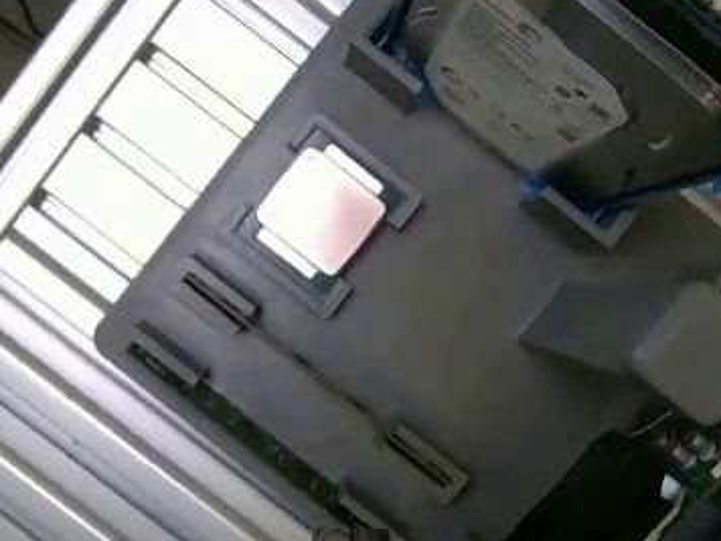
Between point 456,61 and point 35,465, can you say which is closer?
point 456,61

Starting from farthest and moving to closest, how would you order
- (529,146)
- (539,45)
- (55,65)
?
(55,65) > (529,146) > (539,45)

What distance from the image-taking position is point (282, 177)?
1.070 ft

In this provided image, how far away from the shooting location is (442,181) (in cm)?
34.4

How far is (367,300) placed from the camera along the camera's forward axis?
0.342m

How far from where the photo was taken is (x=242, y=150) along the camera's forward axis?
0.340m

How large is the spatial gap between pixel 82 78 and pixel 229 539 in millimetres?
213

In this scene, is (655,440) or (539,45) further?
(655,440)

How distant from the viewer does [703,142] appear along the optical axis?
0.724 ft

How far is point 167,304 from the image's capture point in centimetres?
33.6

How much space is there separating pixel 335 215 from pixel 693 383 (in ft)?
0.525

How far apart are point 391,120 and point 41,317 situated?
0.175 metres

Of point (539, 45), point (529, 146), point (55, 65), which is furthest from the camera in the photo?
point (55, 65)

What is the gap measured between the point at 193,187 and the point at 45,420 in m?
0.123

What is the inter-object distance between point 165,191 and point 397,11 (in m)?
0.128

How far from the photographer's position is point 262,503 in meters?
0.345

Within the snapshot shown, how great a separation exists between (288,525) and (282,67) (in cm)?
20.0

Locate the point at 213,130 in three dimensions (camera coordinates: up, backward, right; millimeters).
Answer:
(60, -344, -64)

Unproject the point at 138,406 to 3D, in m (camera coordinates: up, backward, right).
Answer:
(-0.060, -0.343, -0.098)

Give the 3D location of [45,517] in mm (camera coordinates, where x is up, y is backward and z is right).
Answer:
(-110, -340, -141)

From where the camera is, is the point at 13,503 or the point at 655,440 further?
the point at 13,503

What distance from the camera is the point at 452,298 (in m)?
0.344

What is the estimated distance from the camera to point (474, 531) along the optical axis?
0.342 meters
